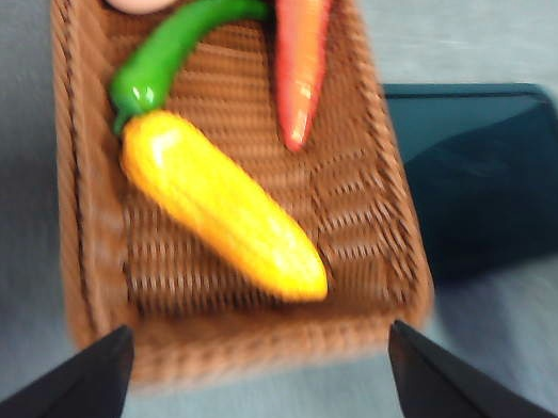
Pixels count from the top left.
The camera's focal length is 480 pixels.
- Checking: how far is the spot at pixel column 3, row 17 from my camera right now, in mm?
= 309
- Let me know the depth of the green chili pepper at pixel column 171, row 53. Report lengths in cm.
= 30.1
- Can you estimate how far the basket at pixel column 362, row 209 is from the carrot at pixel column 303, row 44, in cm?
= 11.9
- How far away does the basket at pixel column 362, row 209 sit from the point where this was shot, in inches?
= 12.3
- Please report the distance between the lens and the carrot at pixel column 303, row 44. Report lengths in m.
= 0.331
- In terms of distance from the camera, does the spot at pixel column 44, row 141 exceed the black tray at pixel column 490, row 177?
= no
